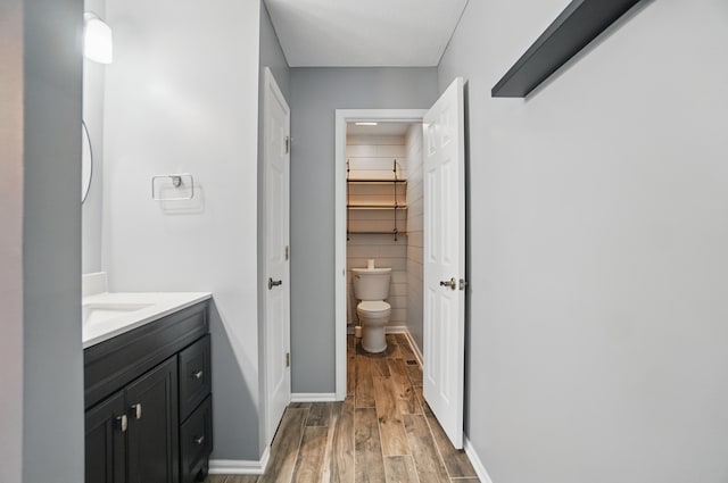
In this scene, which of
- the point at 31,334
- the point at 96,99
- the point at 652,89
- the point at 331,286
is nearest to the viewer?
the point at 31,334

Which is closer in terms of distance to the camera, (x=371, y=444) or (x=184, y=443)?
(x=184, y=443)

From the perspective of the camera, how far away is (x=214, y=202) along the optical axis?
177 centimetres

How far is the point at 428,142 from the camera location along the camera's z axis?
242 centimetres

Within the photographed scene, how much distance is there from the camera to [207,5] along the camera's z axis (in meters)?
1.74

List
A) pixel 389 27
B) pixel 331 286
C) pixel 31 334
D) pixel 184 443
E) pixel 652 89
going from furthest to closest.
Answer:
pixel 331 286
pixel 389 27
pixel 184 443
pixel 652 89
pixel 31 334

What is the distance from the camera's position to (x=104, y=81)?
1.78 metres

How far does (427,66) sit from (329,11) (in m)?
0.94

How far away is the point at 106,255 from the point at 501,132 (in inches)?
81.7

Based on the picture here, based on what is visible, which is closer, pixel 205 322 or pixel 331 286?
pixel 205 322

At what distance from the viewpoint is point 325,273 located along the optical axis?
2605 millimetres

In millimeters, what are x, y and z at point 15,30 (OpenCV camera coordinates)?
(-558, -339, 540)

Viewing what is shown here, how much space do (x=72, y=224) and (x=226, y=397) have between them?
1.41 m

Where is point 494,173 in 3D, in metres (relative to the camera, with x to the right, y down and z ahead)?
(0.62, -0.32, 1.60)

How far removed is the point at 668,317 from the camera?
2.31ft

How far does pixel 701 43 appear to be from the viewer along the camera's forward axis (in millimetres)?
630

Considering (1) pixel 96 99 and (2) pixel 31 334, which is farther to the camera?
(1) pixel 96 99

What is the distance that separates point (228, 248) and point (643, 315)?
1.68 meters

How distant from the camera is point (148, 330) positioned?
4.17 ft

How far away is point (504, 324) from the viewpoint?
149cm

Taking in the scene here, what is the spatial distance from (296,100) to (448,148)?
4.29 feet

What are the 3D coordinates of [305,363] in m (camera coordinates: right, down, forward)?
(-0.45, 0.94, 2.59)

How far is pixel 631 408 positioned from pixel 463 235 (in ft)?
3.87
